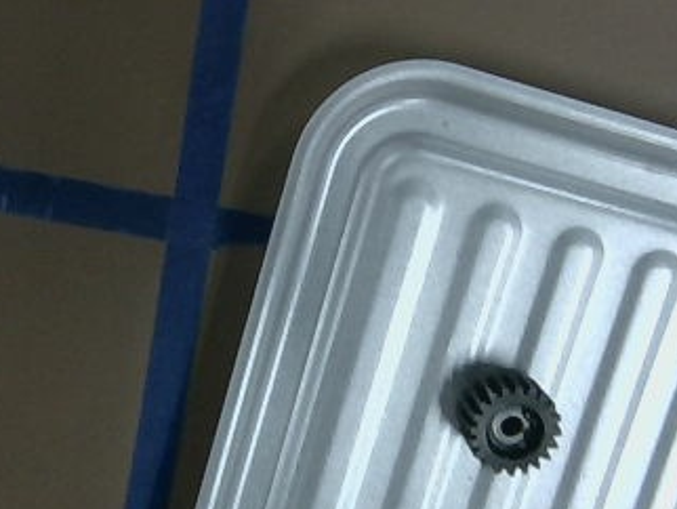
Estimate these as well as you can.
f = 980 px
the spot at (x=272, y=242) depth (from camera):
21.6 cm
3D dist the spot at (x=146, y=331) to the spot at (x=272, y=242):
3.5 cm
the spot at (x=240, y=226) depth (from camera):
21.9 cm
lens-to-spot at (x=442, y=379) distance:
22.6 cm
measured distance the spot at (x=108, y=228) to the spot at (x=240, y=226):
2.9 cm
